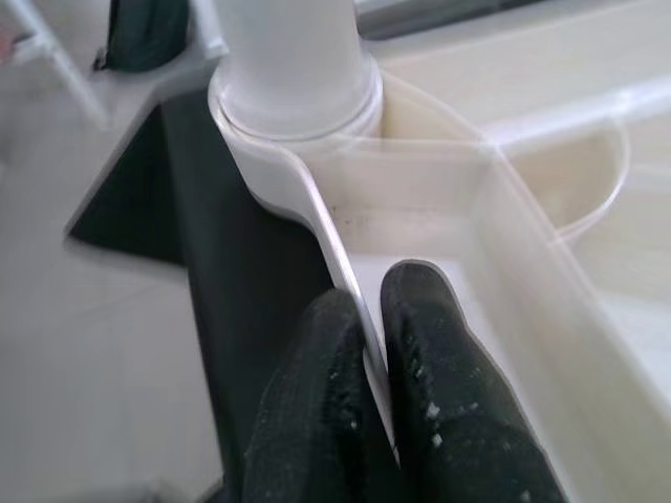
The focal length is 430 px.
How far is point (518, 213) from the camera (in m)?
0.14
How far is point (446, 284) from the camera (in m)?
0.09
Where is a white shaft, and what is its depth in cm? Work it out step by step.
Position in the image: (301, 79)
Endpoints: (231, 70), (376, 70)
Size in pixels = 376 - 231 = 145 px
True size ≈ 4.7 cm
Depth = focal length · true size / size in pixels = 430 · 4.7 / 145 = 13.9 cm
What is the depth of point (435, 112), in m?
0.16
